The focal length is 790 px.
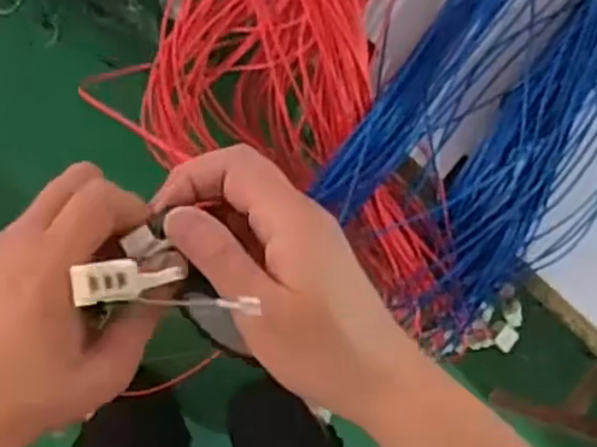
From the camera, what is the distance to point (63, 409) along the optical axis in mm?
316

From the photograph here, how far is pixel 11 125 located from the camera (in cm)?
131.6

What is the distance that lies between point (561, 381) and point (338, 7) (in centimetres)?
98.1

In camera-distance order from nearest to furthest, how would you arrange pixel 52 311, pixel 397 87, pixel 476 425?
pixel 52 311, pixel 476 425, pixel 397 87

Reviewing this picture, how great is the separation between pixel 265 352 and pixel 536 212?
37.8 centimetres

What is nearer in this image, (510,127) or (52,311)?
(52,311)

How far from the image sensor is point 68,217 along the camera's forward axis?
32.1cm

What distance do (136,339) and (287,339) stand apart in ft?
0.203

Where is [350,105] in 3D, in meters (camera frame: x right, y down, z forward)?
(0.039, -0.090, 0.624)

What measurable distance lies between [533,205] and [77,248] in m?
0.423

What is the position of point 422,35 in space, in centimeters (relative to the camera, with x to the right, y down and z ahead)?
(9.5, -14.5, 63.6)

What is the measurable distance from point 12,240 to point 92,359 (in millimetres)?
60

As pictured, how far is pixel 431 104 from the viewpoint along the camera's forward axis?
0.638m

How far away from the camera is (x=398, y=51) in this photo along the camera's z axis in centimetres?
63.2

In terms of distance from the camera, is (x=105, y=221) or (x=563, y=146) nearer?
(x=105, y=221)

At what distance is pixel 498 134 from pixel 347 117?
0.391ft

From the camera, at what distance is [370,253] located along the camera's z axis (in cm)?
71.6

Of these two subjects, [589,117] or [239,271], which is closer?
[239,271]

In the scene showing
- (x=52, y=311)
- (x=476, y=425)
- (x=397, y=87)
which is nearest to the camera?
(x=52, y=311)

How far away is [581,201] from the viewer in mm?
633

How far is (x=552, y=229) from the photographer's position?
64.2 centimetres

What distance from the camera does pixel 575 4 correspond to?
2.136 ft

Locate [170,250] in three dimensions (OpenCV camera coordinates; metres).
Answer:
(-0.054, 0.011, 0.332)
